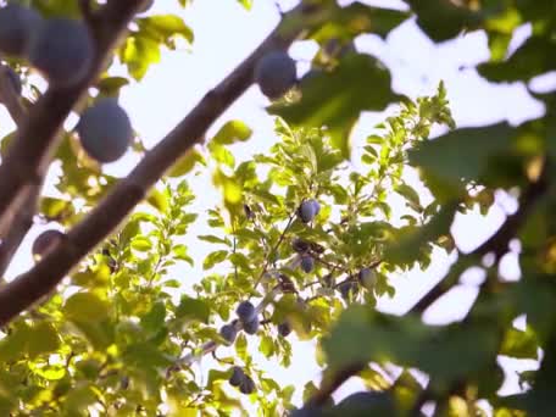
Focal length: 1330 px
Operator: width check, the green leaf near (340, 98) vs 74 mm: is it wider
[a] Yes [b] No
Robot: b
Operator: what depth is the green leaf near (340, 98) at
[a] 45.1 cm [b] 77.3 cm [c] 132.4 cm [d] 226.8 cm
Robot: b
